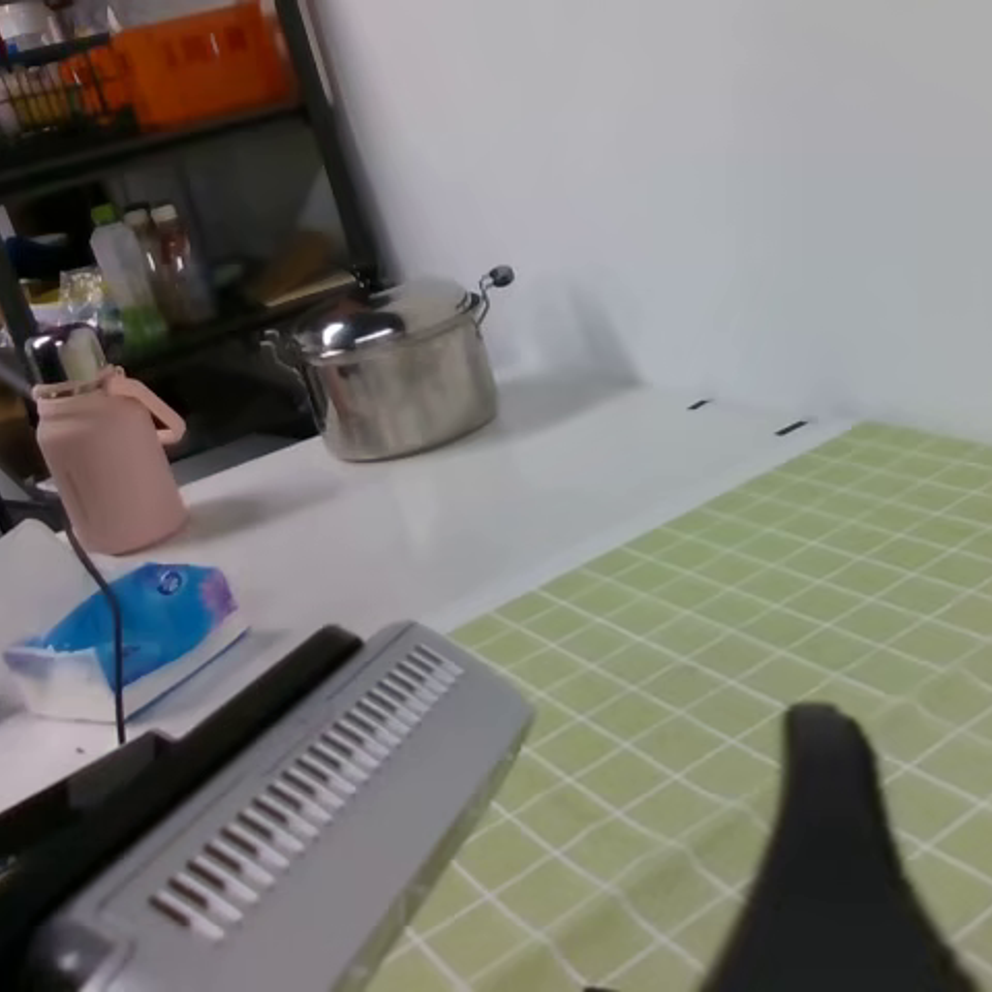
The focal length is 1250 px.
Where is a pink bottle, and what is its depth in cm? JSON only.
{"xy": [106, 455], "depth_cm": 120.1}
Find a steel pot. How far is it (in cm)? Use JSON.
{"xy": [406, 373], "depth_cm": 132.1}
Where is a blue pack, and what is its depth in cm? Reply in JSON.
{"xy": [139, 631], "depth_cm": 91.5}
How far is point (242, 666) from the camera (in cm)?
92.0
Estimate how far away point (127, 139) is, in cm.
193.6
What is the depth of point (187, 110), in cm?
200.0
